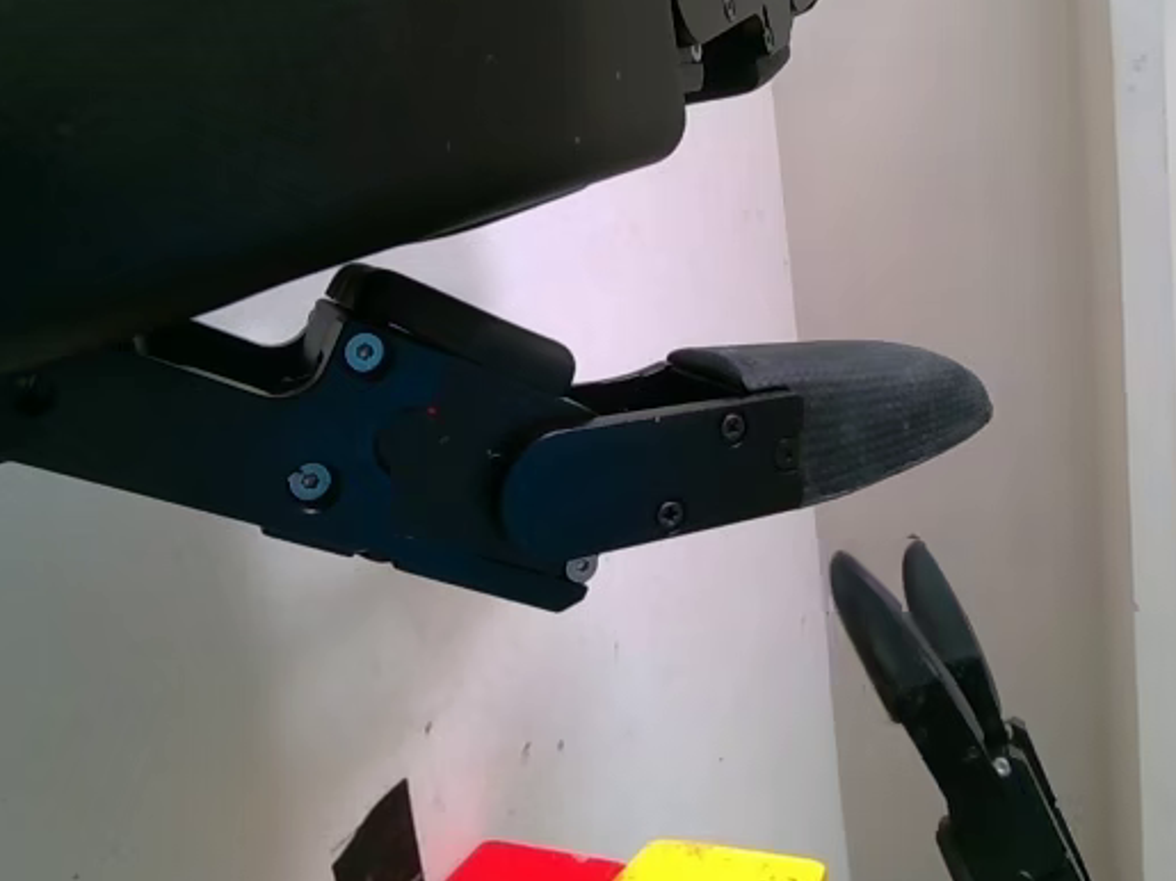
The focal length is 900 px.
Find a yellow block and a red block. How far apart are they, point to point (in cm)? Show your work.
Yellow block: at (667, 870), depth: about 19.6 cm
Red block: at (501, 870), depth: about 20.6 cm
Difference across the image: about 3.8 cm
Depth difference = 20.6 - 19.6 = 1.0 cm
Total distance = sqrt(difference across the image^2 + depth difference^2) = sqrt(3.8^2 + 1.0^2) = 3.9 cm
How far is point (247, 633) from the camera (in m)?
0.160
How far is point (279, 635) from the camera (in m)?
0.167
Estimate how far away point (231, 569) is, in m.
0.158
